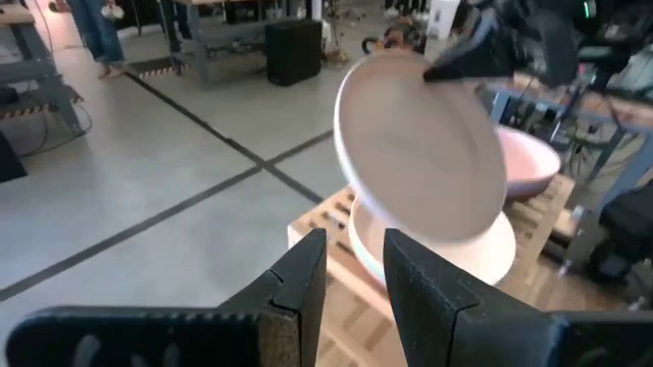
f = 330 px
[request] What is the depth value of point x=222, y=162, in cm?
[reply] about 236.4 centimeters
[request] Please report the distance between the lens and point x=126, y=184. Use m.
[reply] about 2.108 meters
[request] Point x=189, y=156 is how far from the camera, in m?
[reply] about 2.411 meters
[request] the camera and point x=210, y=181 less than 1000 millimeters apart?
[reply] nope
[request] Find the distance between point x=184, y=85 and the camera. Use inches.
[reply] about 135.2 inches
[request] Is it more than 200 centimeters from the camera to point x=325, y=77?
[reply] yep
